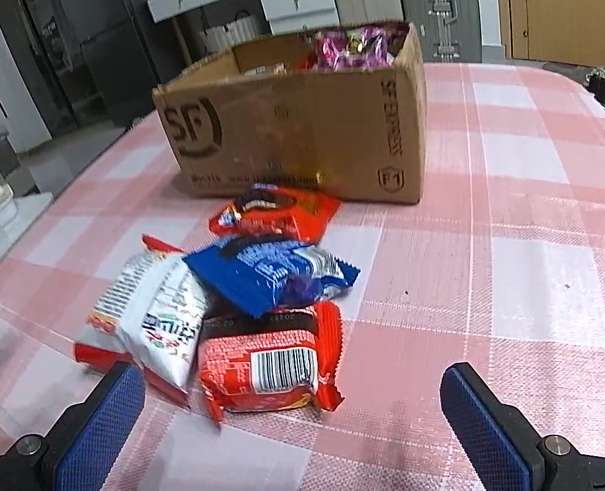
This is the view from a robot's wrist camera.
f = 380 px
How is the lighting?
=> Fairly even indoor light
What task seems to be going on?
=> Picking up snack packs, perhaps to box them
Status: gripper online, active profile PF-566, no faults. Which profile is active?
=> PF-566
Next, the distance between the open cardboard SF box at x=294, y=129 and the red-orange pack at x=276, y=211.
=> 6.4cm
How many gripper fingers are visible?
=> Two gripper fingers are visible.
